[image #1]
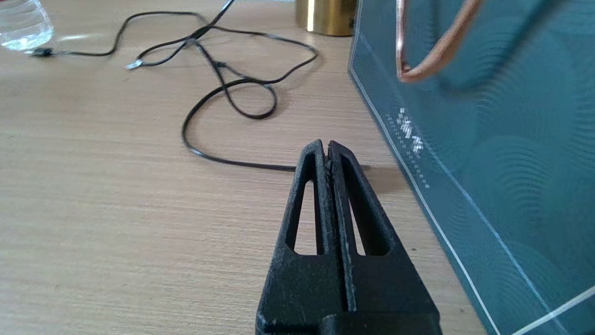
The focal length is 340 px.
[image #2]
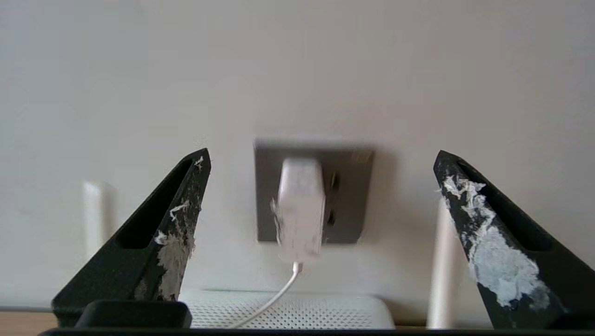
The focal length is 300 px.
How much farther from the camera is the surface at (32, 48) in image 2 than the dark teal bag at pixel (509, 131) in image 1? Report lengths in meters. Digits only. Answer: 0.069
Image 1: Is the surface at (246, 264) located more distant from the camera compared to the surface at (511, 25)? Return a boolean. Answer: true
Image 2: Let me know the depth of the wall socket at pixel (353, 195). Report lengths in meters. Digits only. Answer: 0.231
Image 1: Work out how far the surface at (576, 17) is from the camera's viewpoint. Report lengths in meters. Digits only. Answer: 0.123
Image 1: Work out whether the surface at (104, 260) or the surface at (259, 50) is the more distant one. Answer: surface at (259, 50)
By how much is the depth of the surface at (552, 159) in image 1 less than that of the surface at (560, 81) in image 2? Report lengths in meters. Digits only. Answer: 0.088
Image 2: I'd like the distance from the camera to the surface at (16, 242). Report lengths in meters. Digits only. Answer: 0.295
